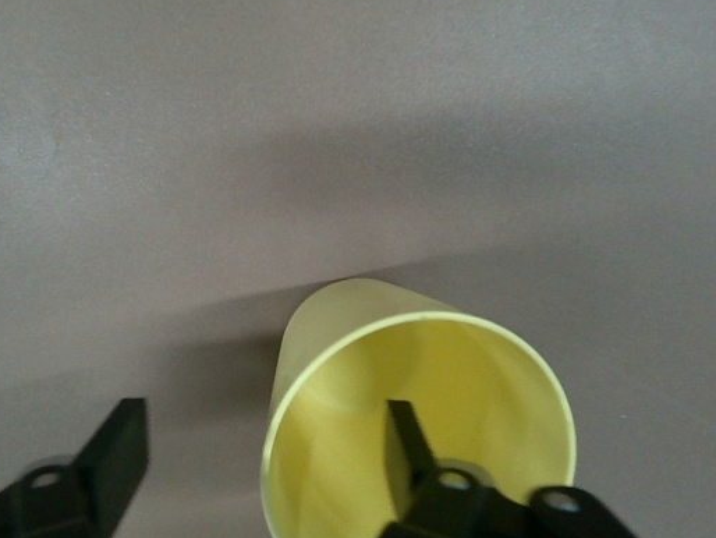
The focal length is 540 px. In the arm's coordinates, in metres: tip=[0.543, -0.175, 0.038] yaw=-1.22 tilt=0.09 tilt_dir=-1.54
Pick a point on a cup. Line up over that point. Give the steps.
Cup: pixel (460, 374)
Where the gripper would land: (264, 442)
Offset right in the picture: about 0.066 m
Offset up in the picture: about 0.013 m
Picture right, in the arm's axes = (cos(yaw), sin(yaw)) = (cos(-1.22), sin(-1.22)) = (0.344, -0.939)
Picture up, in the arm's axes = (-sin(yaw), cos(yaw)) = (0.939, 0.344)
Move = offset right * picture right + offset up * picture up = 0.066 * (0.344, -0.939) + 0.013 * (0.939, 0.344) = (0.035, -0.058) m
Target = tip + move = (0.543, -0.175) + (0.035, -0.058) = (0.578, -0.233) m
Length of the move = sqrt(0.035^2 + (-0.058)^2) = 0.068 m
Lined up before moving (within 0.02 m)? 0.068 >= 0.02, so no
